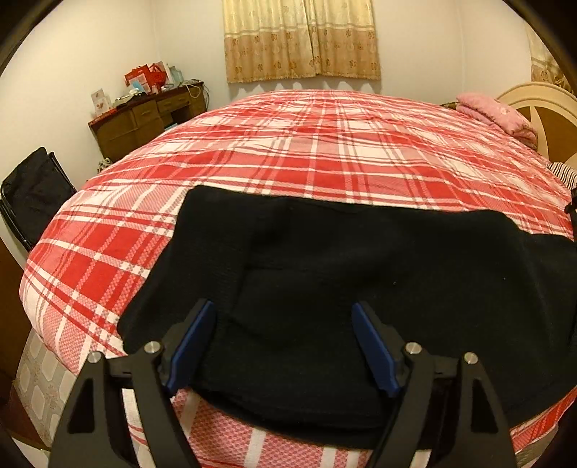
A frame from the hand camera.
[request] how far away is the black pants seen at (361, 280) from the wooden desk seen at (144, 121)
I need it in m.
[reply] Best guess: 1.674 meters.
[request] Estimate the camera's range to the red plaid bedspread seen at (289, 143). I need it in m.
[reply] 0.277 meters.
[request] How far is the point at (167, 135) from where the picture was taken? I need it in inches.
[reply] About 14.5 inches.
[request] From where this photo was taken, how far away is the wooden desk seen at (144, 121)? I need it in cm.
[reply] 113.2 centimeters, roughly.
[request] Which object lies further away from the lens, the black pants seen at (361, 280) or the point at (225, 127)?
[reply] The point at (225, 127) is the farther one.
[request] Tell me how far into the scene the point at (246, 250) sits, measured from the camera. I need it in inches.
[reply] Somewhere near 4.7 inches.
